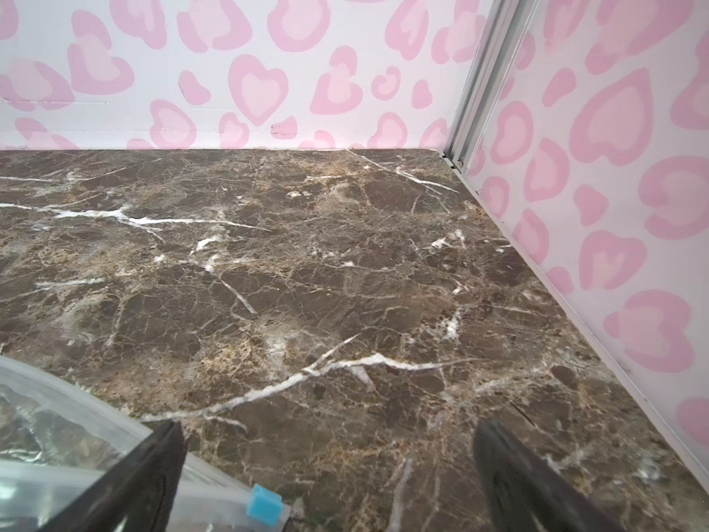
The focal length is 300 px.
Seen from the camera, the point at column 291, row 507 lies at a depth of 145 millimetres.
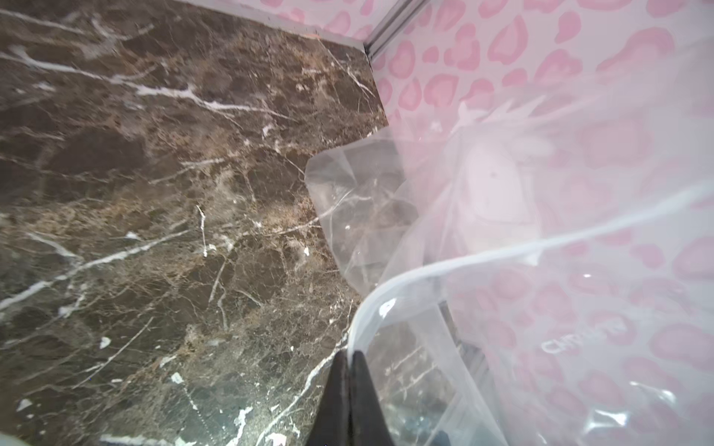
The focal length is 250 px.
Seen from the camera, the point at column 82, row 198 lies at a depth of 230 millimetres.
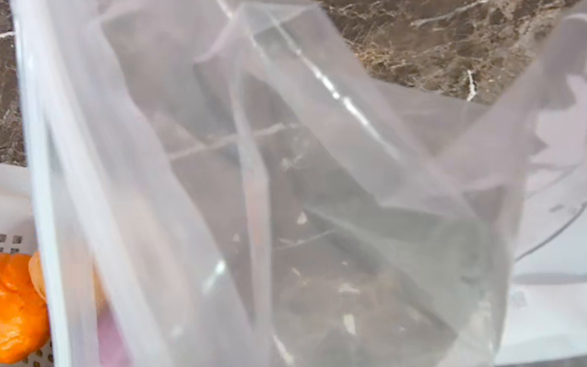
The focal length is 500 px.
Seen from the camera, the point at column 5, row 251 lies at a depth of 421 millimetres.
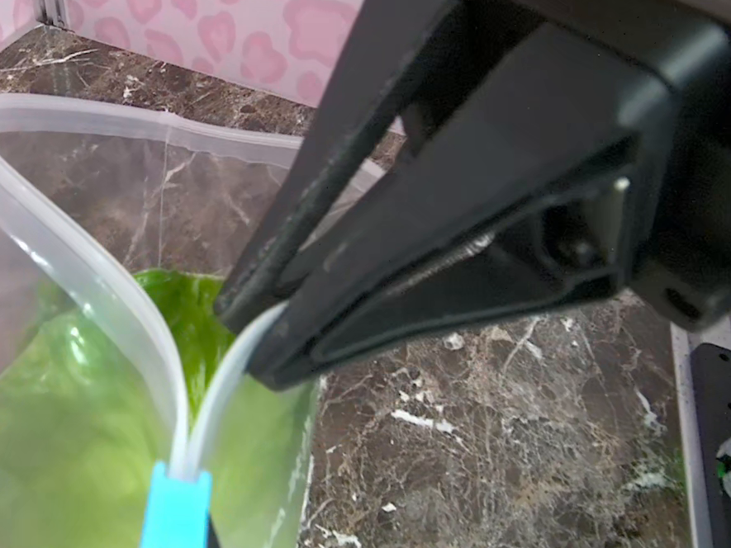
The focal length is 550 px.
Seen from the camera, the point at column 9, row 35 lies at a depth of 600 millimetres.
